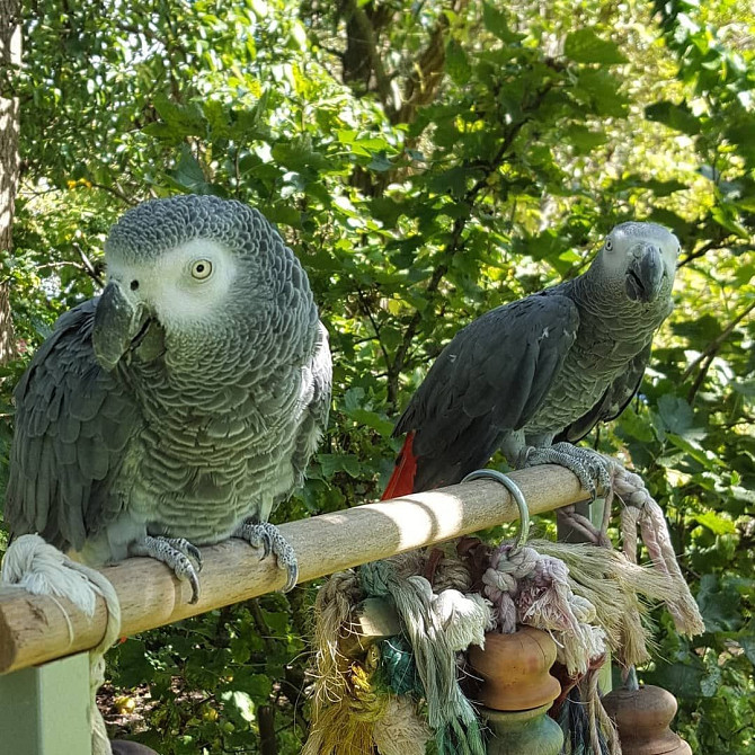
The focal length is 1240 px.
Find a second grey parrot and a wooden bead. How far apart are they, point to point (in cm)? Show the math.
Second grey parrot: pixel (175, 392), depth ≈ 60.2 cm
Wooden bead: pixel (516, 669), depth ≈ 57.3 cm
Difference in the image plane ≈ 20.8 cm
Depth difference = 60.2 - 57.3 = 2.9 cm
Total distance = √(difference in the image plane² + depth difference²) = √(20.8² + 2.9²) = 21.0 cm
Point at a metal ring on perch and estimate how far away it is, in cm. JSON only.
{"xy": [514, 495], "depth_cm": 63.9}
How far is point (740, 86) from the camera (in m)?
0.89
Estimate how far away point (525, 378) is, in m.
0.82
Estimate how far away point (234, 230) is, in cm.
58.0
